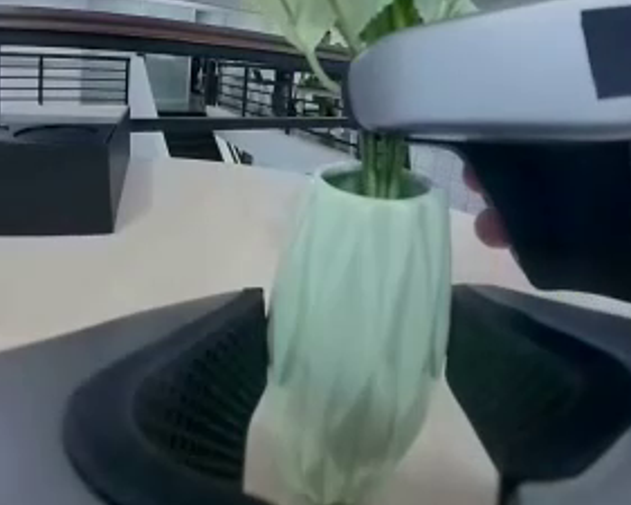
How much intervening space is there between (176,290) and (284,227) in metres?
0.133

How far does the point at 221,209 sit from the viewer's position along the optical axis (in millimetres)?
365

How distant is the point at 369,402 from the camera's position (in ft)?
0.287

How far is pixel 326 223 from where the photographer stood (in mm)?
75

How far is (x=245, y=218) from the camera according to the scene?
0.353 m

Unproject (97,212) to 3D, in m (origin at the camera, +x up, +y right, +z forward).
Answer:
(0.024, -0.188, 0.276)

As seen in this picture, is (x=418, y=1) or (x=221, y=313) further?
(x=221, y=313)

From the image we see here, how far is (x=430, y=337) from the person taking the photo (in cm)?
8.4

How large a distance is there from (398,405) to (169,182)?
1.326 ft

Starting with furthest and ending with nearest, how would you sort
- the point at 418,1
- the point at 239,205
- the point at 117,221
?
the point at 239,205 > the point at 117,221 > the point at 418,1

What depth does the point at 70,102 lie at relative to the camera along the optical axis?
3938 mm

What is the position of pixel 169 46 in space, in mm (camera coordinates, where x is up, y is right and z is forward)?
(418, -332, 613)

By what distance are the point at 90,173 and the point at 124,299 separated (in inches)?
4.60

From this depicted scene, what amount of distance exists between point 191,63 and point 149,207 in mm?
5915

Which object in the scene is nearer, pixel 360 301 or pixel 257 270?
pixel 360 301

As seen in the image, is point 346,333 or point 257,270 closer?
point 346,333

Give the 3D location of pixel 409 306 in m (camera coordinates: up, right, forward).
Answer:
(-0.013, 0.021, 0.078)

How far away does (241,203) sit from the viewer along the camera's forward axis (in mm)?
388

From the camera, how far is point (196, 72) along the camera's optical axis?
5.144m

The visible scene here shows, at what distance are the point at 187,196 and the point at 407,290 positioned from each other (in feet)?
1.175

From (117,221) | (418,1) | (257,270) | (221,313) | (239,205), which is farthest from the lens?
(239,205)

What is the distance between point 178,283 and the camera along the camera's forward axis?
9.69 inches

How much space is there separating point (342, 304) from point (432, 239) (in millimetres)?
25
